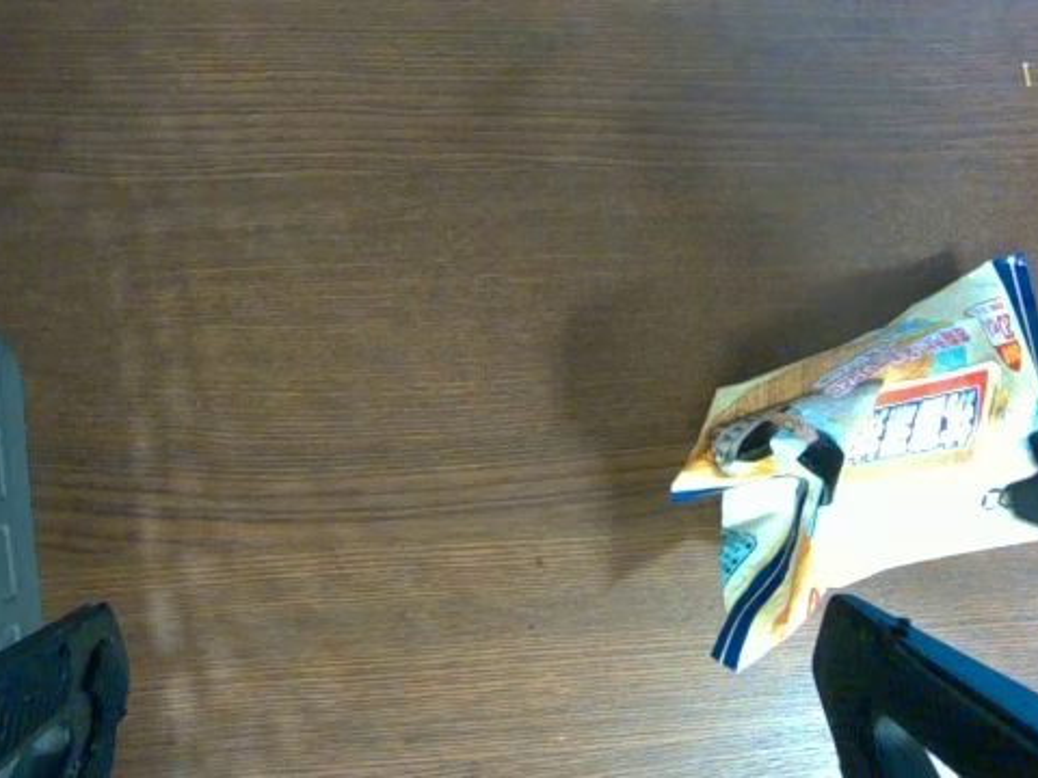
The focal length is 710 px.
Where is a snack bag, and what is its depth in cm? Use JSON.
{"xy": [859, 450], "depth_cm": 28.7}
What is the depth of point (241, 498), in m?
0.315
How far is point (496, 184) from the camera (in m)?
0.342
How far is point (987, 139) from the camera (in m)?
0.368
